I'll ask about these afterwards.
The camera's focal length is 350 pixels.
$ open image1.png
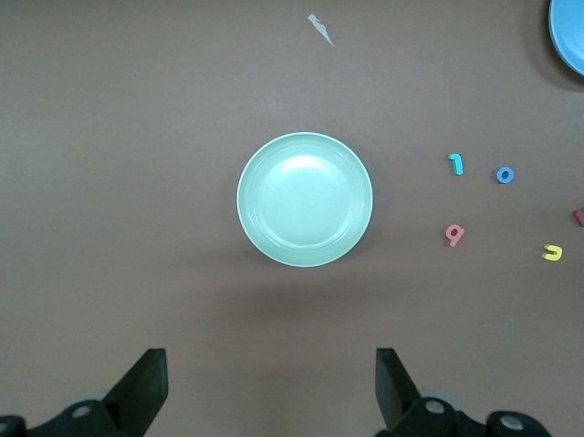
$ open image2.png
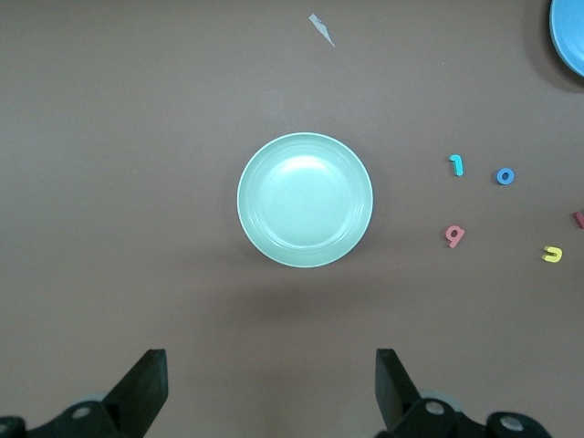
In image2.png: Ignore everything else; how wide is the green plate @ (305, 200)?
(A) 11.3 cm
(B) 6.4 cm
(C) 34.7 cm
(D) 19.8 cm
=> D
